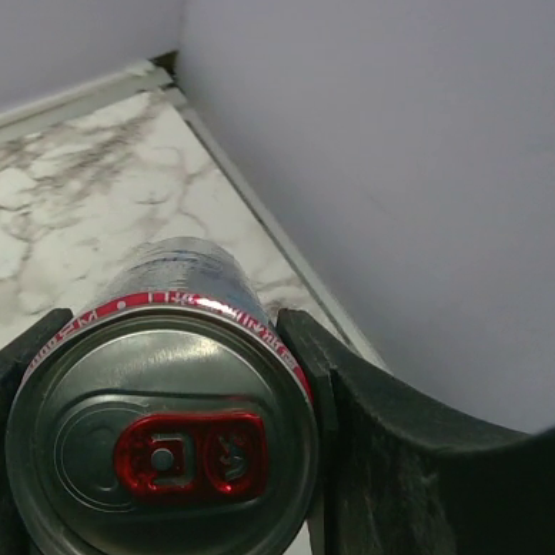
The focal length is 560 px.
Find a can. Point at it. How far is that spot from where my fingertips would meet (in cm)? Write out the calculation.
Where the fingertips would meet: pixel (176, 320), depth ~ 14.9 cm
Can: pixel (163, 425), depth ~ 8.8 cm
Ahead = object depth - fingertip depth = 8.8 - 14.9 = -6.1 cm
Right of the fingertips ~ 0.1 cm
Down from the fingertips ~ 0.9 cm
Distance = sqrt(ahead**2 + right**2 + down**2) = sqrt((-6.1)**2 + 0.1**2 + 0.9**2) = 6.2 cm
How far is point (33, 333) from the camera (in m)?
0.12
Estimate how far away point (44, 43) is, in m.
0.47
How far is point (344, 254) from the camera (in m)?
0.47
